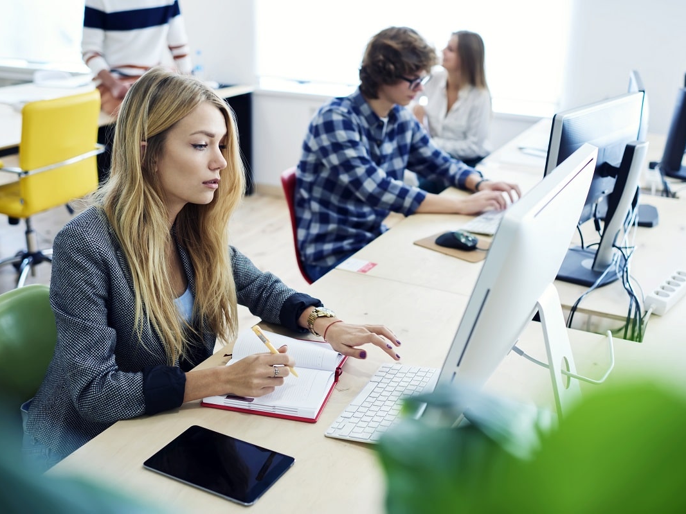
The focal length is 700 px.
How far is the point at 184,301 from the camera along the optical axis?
1493 mm

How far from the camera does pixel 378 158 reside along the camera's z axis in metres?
2.52

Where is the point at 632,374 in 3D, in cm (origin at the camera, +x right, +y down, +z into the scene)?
(10, 4, 24)

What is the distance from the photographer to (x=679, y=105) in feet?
9.25

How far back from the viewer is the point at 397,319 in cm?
163

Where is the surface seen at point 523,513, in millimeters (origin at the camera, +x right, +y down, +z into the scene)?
(67, 95, 259)

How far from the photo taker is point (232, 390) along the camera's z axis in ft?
4.06

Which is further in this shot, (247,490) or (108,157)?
(108,157)

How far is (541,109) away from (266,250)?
6.33 ft

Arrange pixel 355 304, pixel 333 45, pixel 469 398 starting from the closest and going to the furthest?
pixel 469 398 < pixel 355 304 < pixel 333 45

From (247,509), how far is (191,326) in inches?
23.3

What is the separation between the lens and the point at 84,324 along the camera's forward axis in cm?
123

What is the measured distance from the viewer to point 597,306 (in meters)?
1.71

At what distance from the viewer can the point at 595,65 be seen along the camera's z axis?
412 cm

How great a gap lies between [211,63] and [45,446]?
4.17 meters

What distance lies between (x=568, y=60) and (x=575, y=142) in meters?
2.86

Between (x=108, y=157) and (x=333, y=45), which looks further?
(x=333, y=45)

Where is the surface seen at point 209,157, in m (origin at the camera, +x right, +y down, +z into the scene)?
(-0.27, -0.20, 1.44)

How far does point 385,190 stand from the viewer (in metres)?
2.35

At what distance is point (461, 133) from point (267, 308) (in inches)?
94.5

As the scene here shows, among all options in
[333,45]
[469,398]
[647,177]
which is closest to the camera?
[469,398]

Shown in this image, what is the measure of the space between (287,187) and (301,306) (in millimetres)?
984

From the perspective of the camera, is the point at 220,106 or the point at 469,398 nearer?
the point at 469,398
